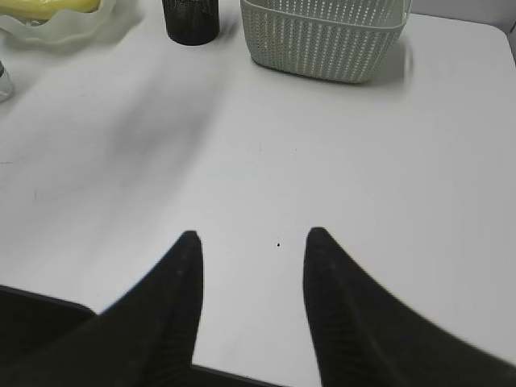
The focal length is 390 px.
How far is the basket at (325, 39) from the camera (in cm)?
46.6
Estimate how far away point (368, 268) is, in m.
0.354
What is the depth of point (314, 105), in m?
0.483
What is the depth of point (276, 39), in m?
0.477
